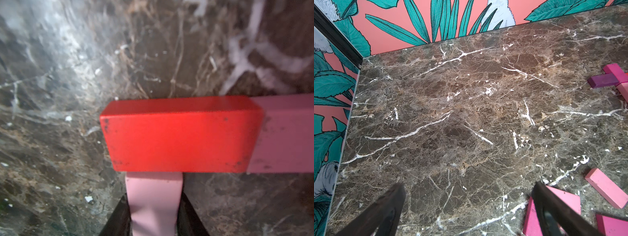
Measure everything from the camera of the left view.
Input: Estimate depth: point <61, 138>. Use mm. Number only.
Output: 77
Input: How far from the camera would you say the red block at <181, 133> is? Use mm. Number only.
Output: 54
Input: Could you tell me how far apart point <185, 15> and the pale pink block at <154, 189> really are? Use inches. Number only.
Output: 2.9
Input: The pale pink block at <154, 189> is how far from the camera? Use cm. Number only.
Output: 6.9
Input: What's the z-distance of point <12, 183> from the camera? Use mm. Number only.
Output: 100
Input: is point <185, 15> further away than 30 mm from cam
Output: Yes.
